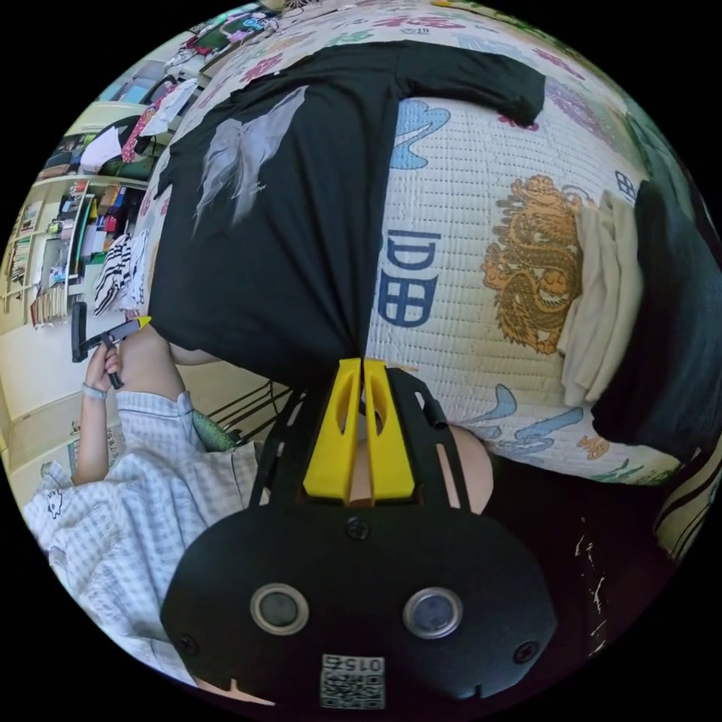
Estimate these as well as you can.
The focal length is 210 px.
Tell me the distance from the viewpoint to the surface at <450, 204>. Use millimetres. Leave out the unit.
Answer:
152
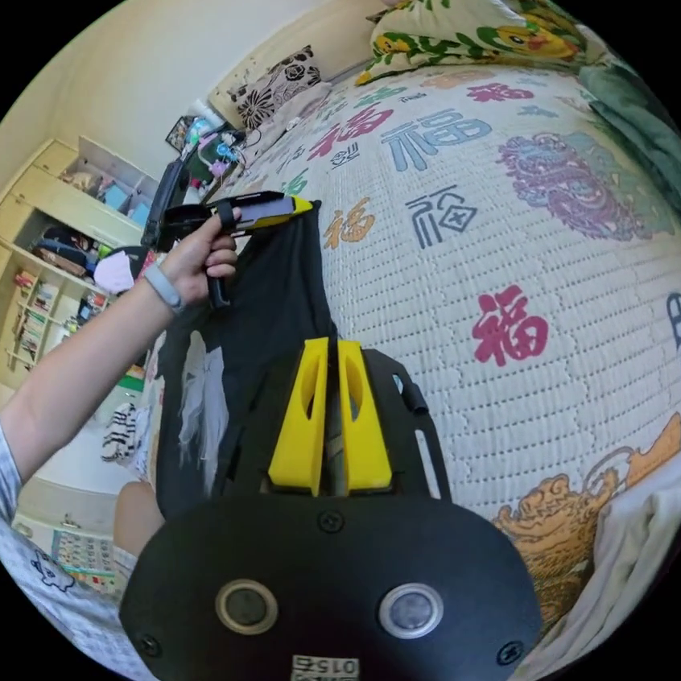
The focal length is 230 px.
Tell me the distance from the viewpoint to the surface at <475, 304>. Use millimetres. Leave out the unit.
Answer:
142
